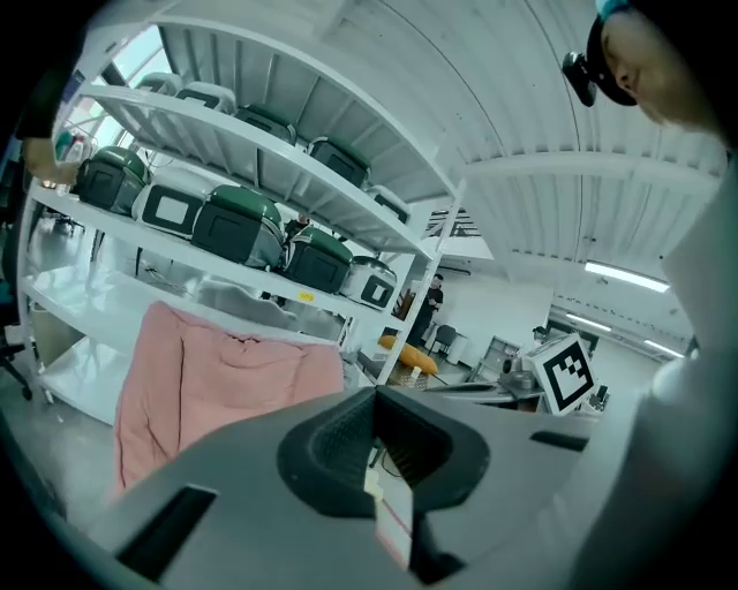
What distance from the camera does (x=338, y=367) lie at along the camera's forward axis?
599 mm

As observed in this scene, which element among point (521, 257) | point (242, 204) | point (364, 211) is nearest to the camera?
point (242, 204)

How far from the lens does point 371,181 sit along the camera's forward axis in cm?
114.2

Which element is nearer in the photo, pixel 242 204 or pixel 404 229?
pixel 242 204

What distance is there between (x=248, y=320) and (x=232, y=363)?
0.739 metres

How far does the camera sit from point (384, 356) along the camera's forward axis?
4.213ft

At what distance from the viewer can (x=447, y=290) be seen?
15.065 ft

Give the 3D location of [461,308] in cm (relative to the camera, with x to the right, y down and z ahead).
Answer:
(234.1, 29.2, 422.6)

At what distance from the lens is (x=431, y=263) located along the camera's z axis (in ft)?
3.080

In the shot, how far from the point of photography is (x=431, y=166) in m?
0.754

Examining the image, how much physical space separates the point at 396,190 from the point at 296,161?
873mm

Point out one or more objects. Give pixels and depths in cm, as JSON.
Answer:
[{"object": "chair", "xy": [219, 370], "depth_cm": 38.0}]

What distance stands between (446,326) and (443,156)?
10.517 ft

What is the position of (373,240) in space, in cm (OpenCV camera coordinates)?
(0.8, -40.1, 118.7)

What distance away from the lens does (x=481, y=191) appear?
1.873m

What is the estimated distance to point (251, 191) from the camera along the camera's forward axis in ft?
1.634

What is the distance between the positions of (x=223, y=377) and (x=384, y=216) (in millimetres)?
808

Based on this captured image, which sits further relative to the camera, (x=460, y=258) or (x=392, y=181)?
(x=460, y=258)
